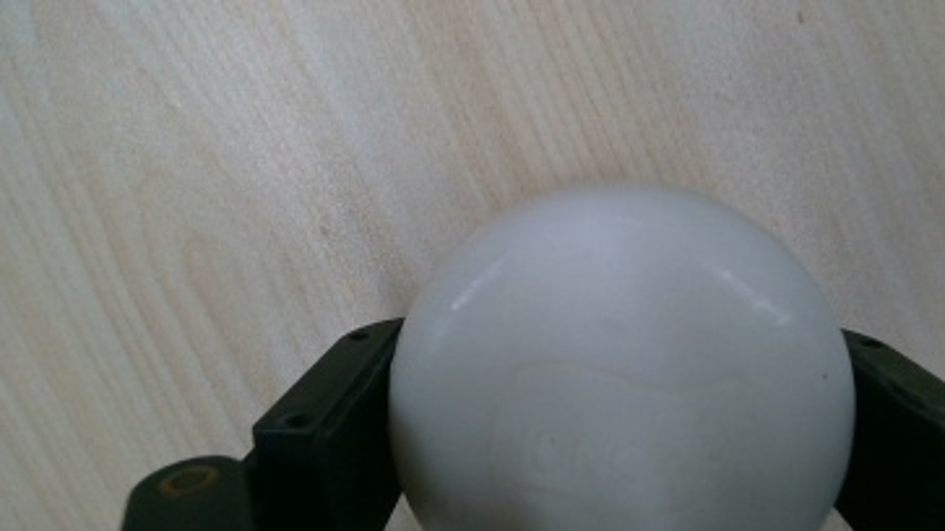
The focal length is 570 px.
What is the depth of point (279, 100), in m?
0.103
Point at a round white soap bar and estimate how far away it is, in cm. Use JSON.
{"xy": [623, 399], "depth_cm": 6.6}
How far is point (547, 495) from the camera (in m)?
0.069
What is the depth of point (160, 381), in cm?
11.2
